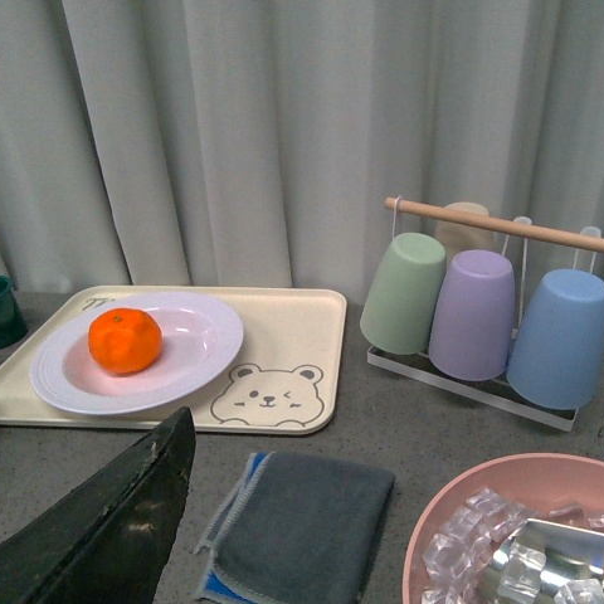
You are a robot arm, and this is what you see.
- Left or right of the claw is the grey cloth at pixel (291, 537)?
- Left
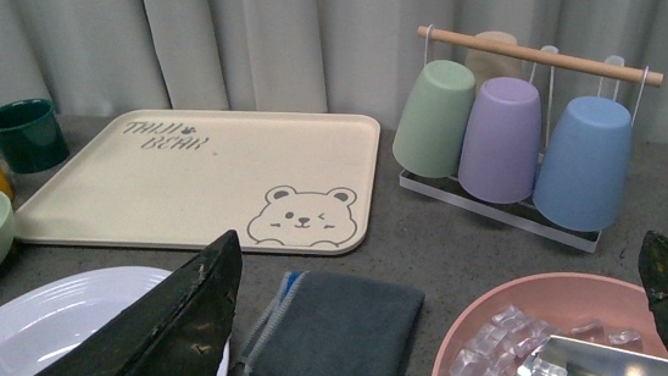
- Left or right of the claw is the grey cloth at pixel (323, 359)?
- Left
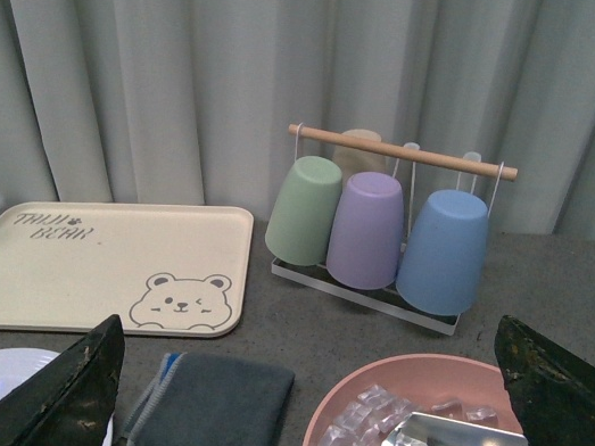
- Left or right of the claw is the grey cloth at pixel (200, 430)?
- Left
